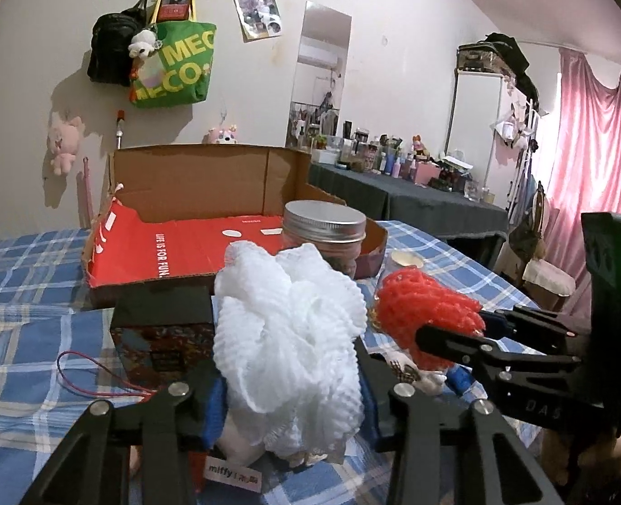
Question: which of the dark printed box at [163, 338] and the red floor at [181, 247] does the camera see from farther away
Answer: The red floor.

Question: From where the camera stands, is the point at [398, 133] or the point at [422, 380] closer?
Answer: The point at [422, 380].

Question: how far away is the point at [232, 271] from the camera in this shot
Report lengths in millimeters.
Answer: 110 mm.

